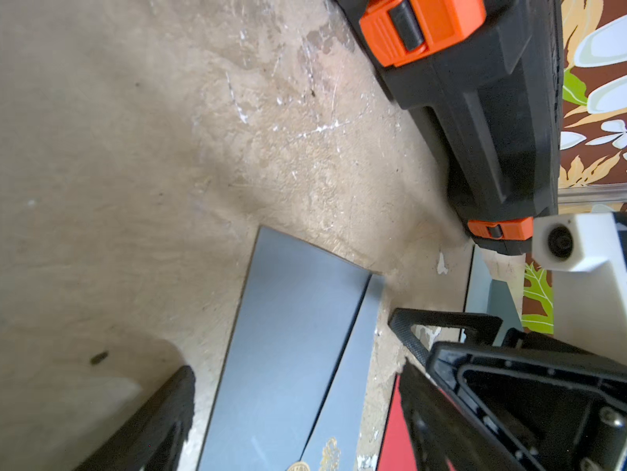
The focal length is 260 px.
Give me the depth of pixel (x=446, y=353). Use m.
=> 0.127
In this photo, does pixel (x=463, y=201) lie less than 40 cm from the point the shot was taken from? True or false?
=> True.
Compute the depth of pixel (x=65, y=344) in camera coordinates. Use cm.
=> 7.1
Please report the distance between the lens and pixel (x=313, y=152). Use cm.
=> 14.0
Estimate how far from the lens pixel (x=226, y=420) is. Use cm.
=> 10.6
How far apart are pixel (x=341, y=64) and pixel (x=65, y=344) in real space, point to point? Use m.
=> 0.173
